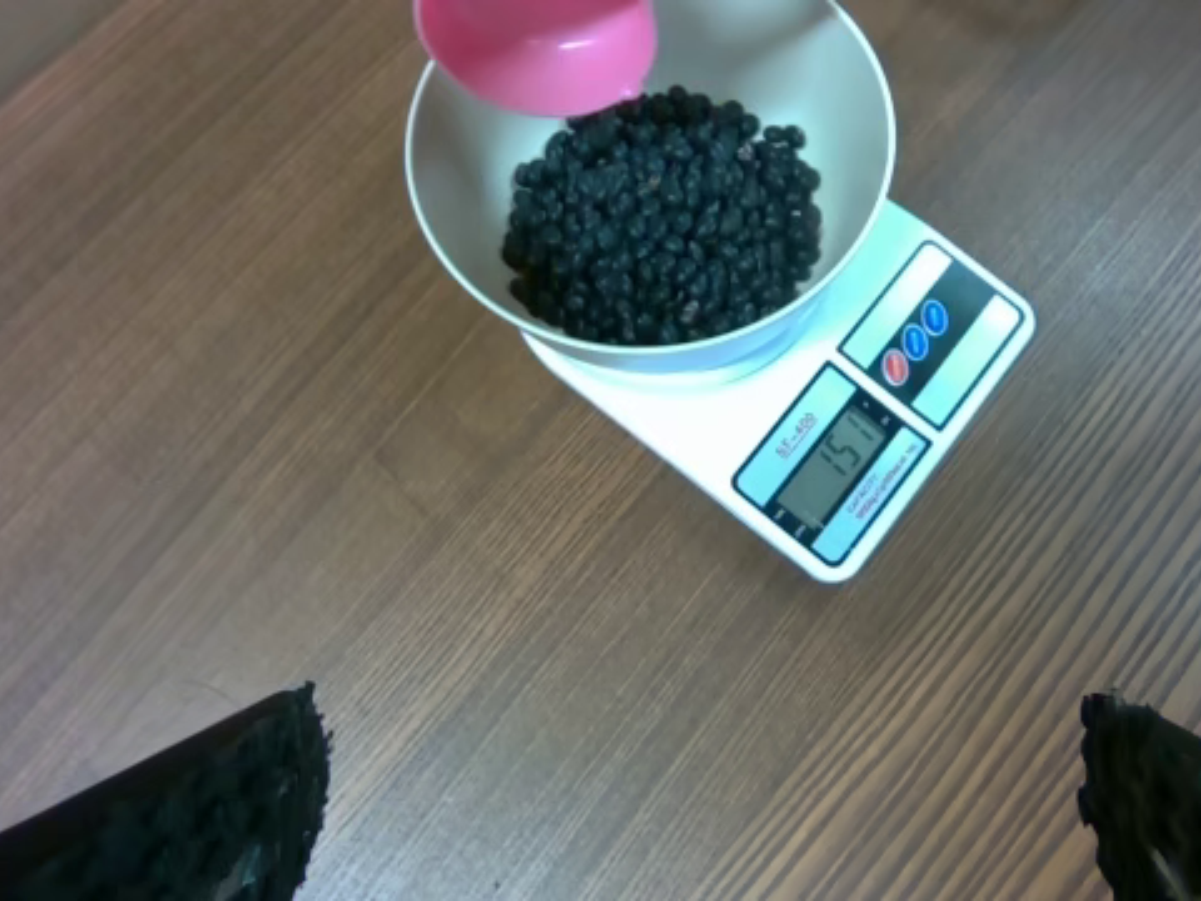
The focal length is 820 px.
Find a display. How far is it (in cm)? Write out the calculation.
Position in the image: (844, 454)
Endpoints: (795, 517), (869, 419)
Apparent size = √((869 − 795)² + (517 − 419)²) = 123 px
Actual size ≈ 5.1 cm
Distance = focal length × actual size / apparent size = 820 × 5.1 / 123 = 34.0 cm
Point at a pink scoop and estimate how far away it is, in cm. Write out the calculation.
Position in the image: (554, 58)
Endpoints: (434, 58), (654, 58)
Apparent size = 654 − 434 = 220 px
Actual size ≈ 7.1 cm
Distance = focal length × actual size / apparent size = 820 × 7.1 / 220 = 26.5 cm
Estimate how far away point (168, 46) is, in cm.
41.3
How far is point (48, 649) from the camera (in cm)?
33.5
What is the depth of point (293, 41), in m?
0.413
